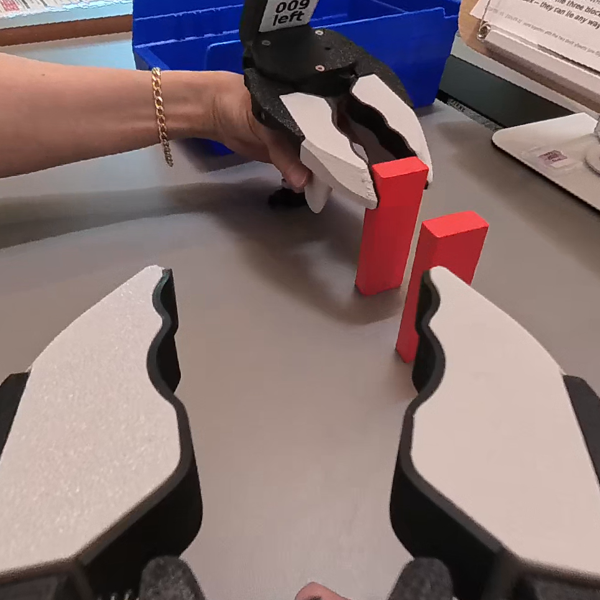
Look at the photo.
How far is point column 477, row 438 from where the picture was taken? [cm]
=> Estimated at 7.8 centimetres.
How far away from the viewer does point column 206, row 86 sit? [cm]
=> Close to 37.5 centimetres.
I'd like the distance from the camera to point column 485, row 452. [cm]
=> Roughly 7.5 centimetres.
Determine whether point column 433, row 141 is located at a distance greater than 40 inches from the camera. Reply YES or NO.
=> NO
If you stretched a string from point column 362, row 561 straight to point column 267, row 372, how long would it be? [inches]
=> The distance is about 4.4 inches.
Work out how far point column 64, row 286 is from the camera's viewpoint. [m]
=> Around 0.339 metres.
